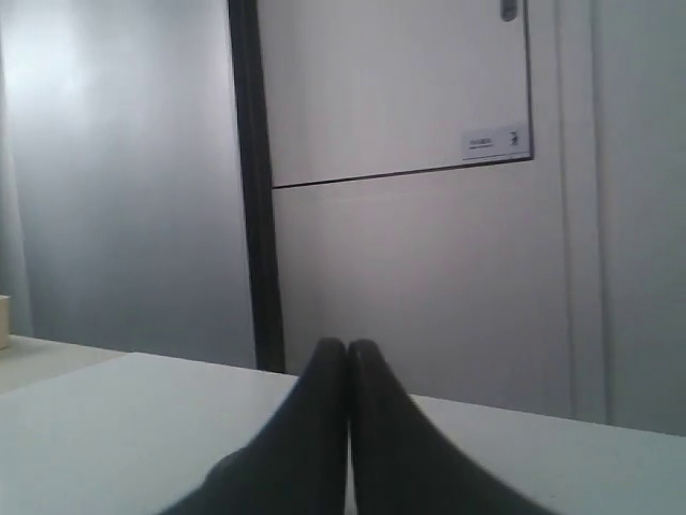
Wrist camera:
camera to the spot at pixel (340, 147) distance pls
I need it in inches. Leave out the unit.

56.0

The spot at pixel (545, 187) is how far from the camera (inches)? Leave out the unit.

44.6

distance camera the spot at pixel (429, 100)
I need it in inches. Leave out the unit.

49.7

Is the spot at pixel (570, 325) or the spot at pixel (172, 342) the nearer one?

spot at pixel (570, 325)

depth from camera for the spot at pixel (563, 116)
I need it in inches. Leave out the unit.

43.1

I'd like the distance from the camera to the spot at pixel (496, 109). I need it in inches. Leave out the unit.

46.3

Judging from the image, how far is the spot at pixel (570, 325) from the spot at pixel (429, 100) (inches)? Leave out the unit.

23.6

